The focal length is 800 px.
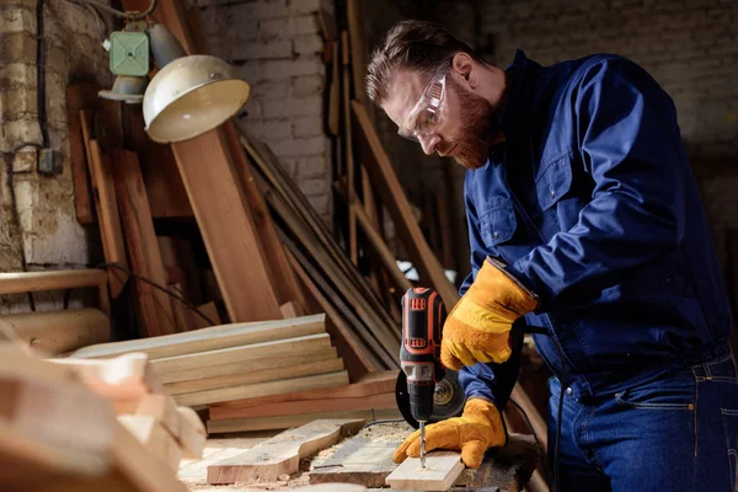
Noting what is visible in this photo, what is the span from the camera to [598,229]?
1.77 meters

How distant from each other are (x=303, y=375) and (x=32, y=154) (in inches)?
59.3

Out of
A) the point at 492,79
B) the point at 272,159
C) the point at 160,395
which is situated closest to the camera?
the point at 160,395

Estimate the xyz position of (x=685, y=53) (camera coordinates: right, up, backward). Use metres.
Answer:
(3.78, 2.30, -9.50)

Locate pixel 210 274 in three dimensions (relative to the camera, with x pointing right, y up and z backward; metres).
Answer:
(-0.85, -0.15, -4.27)

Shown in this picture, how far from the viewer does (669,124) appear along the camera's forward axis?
6.25 feet

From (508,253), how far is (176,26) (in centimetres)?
241

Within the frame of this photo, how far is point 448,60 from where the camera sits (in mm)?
2125

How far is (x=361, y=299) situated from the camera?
4.43 meters

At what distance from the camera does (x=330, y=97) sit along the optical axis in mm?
5215

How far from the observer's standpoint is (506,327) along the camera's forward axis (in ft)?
6.21

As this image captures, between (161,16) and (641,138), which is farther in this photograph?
(161,16)

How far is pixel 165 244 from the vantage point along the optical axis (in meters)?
4.09

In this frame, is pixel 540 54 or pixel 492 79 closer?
pixel 492 79

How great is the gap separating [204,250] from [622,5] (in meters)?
7.11

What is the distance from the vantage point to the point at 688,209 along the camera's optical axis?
1972mm

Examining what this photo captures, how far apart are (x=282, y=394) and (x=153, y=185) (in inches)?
55.3

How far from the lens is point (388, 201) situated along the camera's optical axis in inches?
210

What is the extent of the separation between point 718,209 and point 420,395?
28.9 feet

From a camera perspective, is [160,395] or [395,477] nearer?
[160,395]

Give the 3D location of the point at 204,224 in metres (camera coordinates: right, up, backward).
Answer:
(-0.75, 0.10, -3.66)

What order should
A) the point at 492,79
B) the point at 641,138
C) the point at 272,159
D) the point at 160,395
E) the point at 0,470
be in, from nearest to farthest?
the point at 0,470
the point at 160,395
the point at 641,138
the point at 492,79
the point at 272,159

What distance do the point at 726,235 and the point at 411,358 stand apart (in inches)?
343
